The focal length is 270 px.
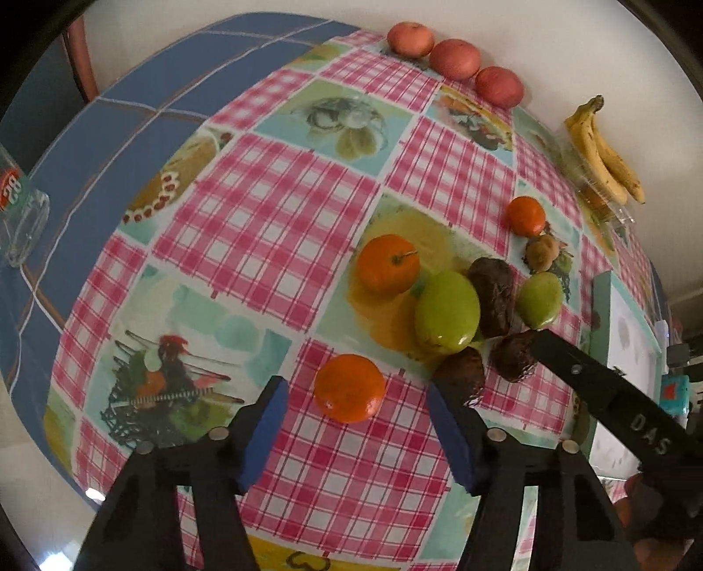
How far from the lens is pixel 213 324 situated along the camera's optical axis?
0.140m

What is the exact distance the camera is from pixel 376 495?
133 millimetres

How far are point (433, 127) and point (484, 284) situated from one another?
17.9 cm

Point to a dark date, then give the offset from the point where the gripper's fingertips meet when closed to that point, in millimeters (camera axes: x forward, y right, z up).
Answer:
(462, 371), offset (7, 58, 0)

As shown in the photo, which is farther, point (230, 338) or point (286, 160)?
point (286, 160)

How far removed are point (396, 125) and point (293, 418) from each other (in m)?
0.254

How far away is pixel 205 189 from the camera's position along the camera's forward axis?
156mm

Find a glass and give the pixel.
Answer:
(22, 219)

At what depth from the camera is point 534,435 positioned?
0.564ft

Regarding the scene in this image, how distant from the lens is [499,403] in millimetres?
170

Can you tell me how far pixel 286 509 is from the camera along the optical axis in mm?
119

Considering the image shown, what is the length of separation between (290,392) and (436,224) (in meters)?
0.155

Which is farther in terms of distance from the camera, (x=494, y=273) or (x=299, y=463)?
(x=494, y=273)

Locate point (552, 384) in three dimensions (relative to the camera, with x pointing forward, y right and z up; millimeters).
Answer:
(187, 175, -67)

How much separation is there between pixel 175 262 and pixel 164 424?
0.099 m

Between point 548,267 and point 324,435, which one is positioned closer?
point 324,435

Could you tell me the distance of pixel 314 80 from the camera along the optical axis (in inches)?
8.14

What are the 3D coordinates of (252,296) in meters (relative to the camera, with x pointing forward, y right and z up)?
(0.149, -0.060, 0.008)

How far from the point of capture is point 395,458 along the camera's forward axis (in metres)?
0.143
